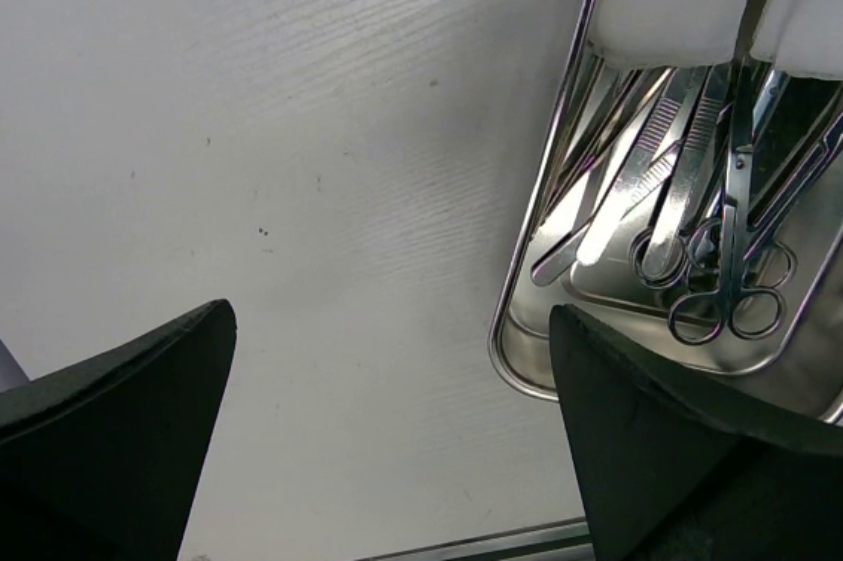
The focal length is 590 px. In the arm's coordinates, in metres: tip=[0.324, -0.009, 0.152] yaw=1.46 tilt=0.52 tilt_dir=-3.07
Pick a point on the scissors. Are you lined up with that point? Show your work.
Scissors: at (732, 292)
Where the gripper would land: (437, 178)
Gap right in the picture: about 0.139 m
Gap up in the picture: about -0.047 m
Picture right, in the arm's axes = (cos(yaw), sin(yaw)) = (cos(1.46), sin(1.46)) = (0.111, 0.994)
Picture up, in the arm's axes = (-sin(yaw), cos(yaw)) = (-0.994, 0.111)
Move = gap right * picture right + gap up * picture up = 0.139 * (0.111, 0.994) + (-0.047) * (-0.994, 0.111) = (0.062, 0.133) m
New position = tip + move = (0.324, -0.009) + (0.062, 0.133) = (0.386, 0.124) m
Distance to move = sqrt(0.062^2 + 0.133^2) = 0.147 m
Lined up (within 0.02 m)? 0.147 >= 0.02, so no
